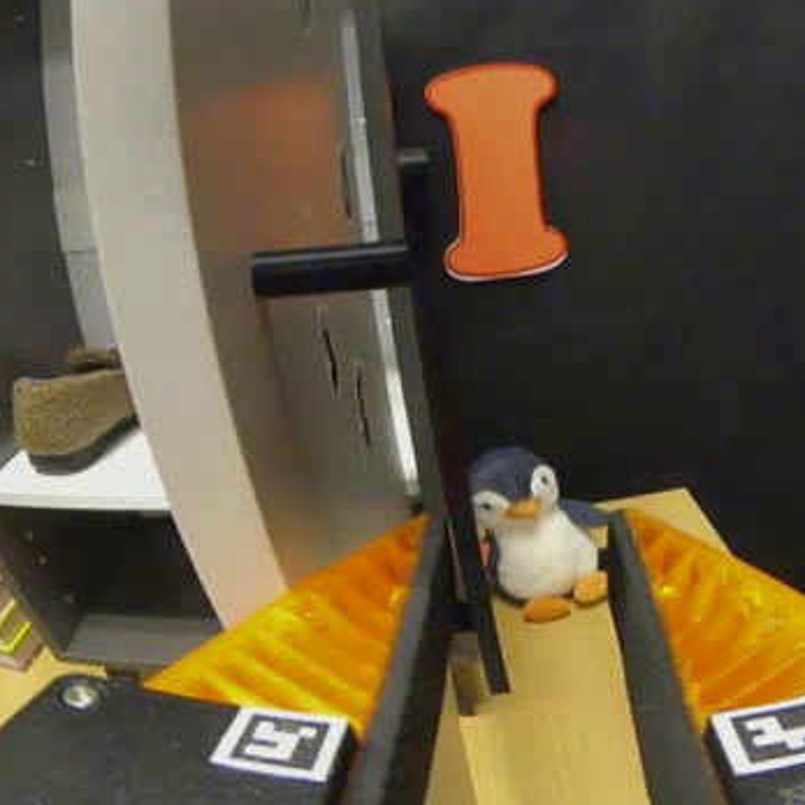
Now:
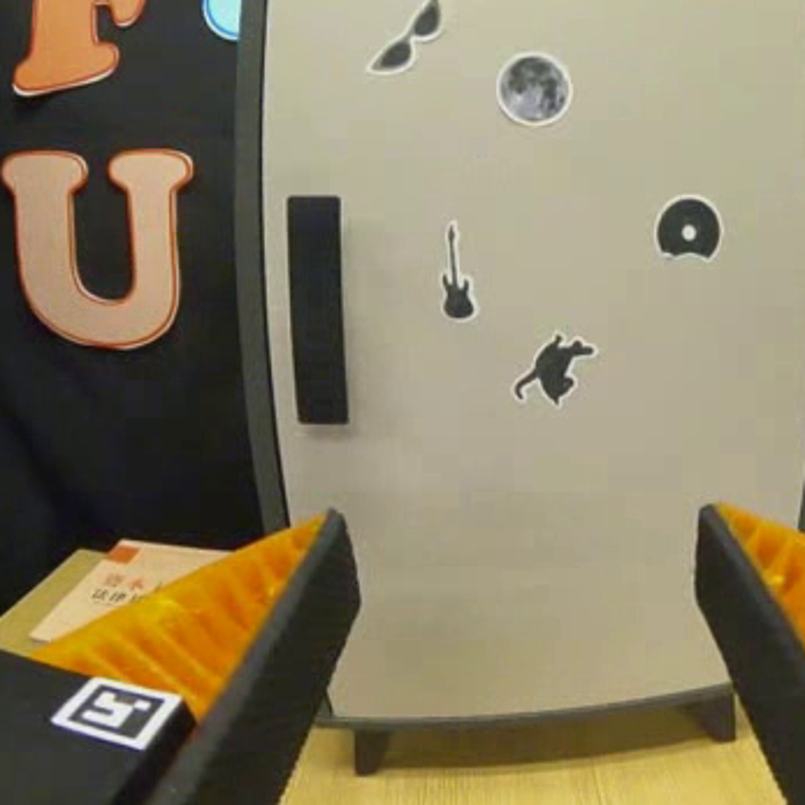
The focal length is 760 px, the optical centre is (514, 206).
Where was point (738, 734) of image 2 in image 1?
[502, 705]
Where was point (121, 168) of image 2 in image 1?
out of view
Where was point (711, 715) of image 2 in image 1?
[473, 683]
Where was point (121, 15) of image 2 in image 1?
out of view
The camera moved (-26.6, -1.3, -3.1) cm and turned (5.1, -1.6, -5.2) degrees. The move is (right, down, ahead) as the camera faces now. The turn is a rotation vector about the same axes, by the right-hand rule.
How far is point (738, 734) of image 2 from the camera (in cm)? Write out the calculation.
Same point in image 1: (502, 705)
Lens distortion: too large to triangulate
Depth ≈ 54.3 cm
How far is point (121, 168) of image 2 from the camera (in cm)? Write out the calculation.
Same point in image 1: out of view, so can't triangulate
Depth ≈ 89.4 cm
